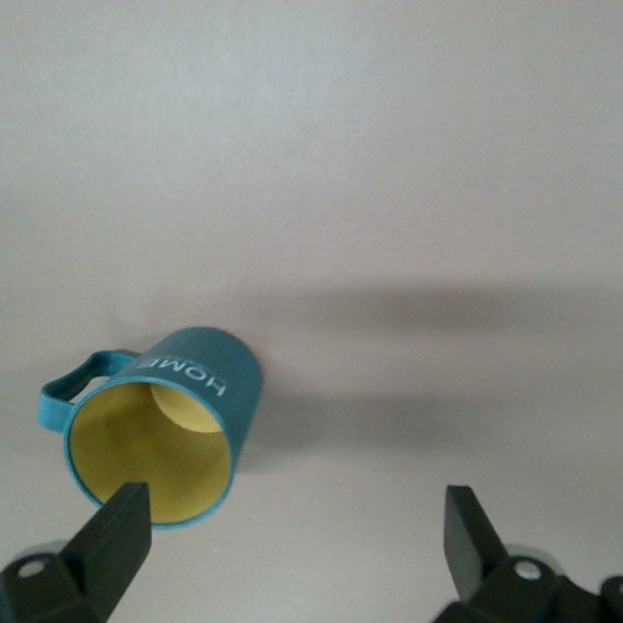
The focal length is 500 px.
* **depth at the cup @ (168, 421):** 33.1cm.
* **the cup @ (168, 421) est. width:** 11.6cm.
